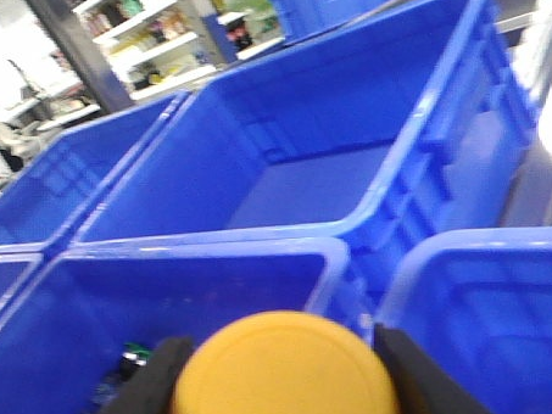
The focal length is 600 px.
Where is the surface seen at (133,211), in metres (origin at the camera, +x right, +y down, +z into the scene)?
(-0.178, 0.005, 0.748)

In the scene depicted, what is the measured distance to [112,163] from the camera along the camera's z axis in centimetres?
109.6

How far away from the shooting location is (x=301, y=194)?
0.792 m

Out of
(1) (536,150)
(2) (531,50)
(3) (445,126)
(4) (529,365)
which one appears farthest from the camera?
(2) (531,50)

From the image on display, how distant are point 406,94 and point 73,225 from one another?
43.5 cm

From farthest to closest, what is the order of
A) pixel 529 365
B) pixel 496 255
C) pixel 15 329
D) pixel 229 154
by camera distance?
1. pixel 229 154
2. pixel 15 329
3. pixel 529 365
4. pixel 496 255

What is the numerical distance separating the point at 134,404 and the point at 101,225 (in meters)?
0.659

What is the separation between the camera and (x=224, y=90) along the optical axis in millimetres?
844

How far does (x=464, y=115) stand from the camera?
495 millimetres

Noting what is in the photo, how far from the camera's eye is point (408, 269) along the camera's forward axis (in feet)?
1.124

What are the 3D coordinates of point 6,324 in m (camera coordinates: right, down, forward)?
(-0.282, 0.123, 0.630)

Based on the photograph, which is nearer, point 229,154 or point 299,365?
point 299,365

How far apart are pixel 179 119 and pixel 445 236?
1.748 ft

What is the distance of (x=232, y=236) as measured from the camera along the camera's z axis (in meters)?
0.490

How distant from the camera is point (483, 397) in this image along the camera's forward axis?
0.378 metres

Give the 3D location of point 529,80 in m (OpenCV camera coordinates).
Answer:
(0.291, -0.144, 0.697)

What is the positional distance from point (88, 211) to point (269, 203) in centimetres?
23.8

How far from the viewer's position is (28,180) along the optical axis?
1098mm

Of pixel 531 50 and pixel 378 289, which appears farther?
pixel 531 50

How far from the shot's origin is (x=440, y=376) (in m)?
0.093

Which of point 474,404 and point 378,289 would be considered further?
point 378,289

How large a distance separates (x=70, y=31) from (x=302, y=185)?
27.51 inches

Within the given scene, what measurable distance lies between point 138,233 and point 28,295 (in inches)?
6.03
